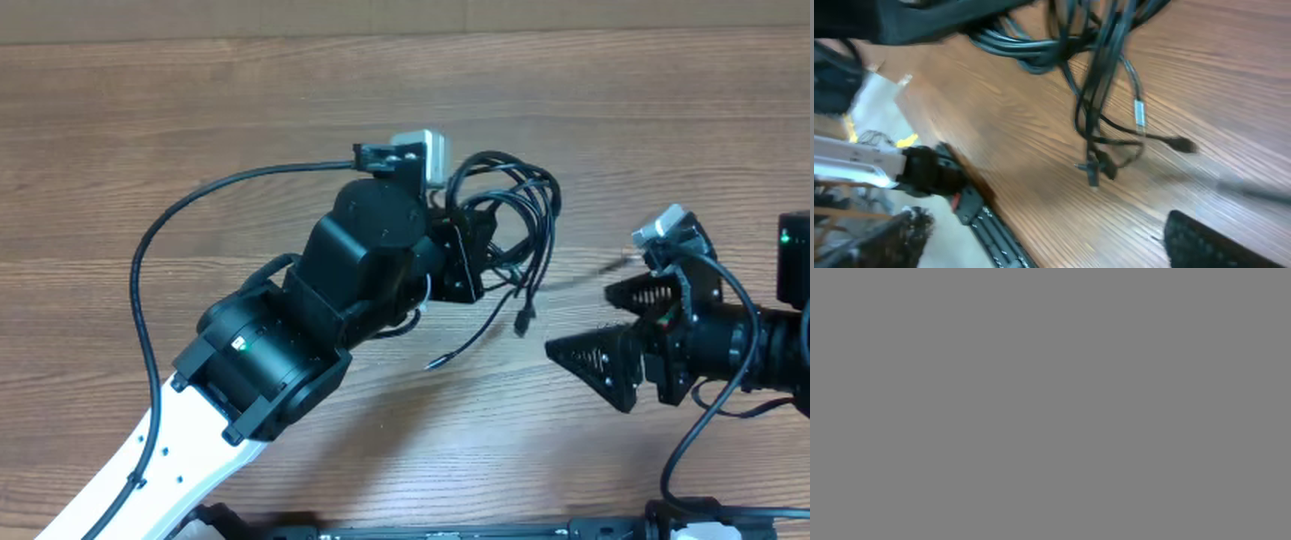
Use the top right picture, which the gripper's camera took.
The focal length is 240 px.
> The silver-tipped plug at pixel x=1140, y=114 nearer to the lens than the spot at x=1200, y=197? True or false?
false
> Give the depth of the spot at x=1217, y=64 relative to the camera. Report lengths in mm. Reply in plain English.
The distance from the camera to the spot at x=1217, y=64 is 412 millimetres.
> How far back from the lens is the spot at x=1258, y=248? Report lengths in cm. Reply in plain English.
The spot at x=1258, y=248 has a depth from the camera of 30.4 centimetres.
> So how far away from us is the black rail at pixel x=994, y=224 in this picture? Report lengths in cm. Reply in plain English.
From the lens, the black rail at pixel x=994, y=224 is about 46.8 centimetres away.
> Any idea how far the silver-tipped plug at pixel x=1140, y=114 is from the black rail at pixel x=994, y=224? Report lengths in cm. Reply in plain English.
The estimated distance from the black rail at pixel x=994, y=224 to the silver-tipped plug at pixel x=1140, y=114 is 34.6 centimetres.
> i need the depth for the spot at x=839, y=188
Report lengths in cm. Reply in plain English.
Along the camera's viewing axis, the spot at x=839, y=188 is 192.5 centimetres out.
